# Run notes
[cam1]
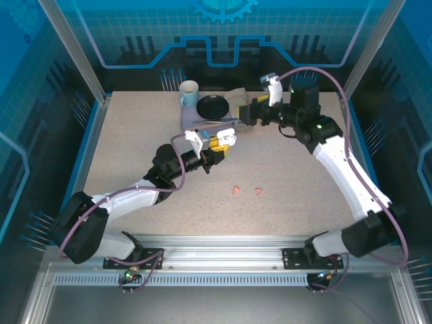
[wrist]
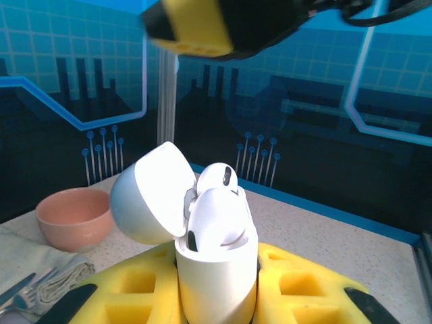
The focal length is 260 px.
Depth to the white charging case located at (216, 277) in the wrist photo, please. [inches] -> 2.3
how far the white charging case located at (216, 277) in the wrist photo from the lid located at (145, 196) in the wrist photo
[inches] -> 0.9
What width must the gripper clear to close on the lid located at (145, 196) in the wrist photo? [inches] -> 0.8
